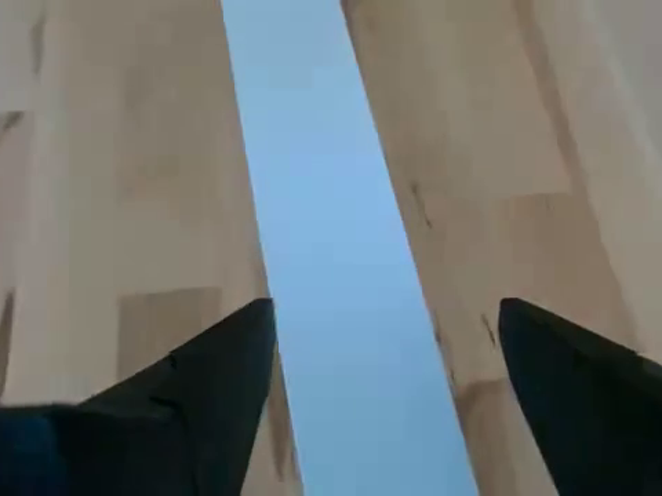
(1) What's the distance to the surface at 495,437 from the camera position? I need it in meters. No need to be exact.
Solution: about 0.18m
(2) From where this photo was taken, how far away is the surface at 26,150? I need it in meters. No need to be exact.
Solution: about 0.23m
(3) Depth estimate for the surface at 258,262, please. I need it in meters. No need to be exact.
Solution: about 0.21m
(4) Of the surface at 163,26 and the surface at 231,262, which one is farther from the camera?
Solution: the surface at 163,26
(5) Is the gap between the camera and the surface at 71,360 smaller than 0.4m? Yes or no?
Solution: yes
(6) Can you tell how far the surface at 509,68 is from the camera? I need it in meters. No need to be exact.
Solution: about 0.25m
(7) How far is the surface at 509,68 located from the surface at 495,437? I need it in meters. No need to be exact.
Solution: about 0.19m
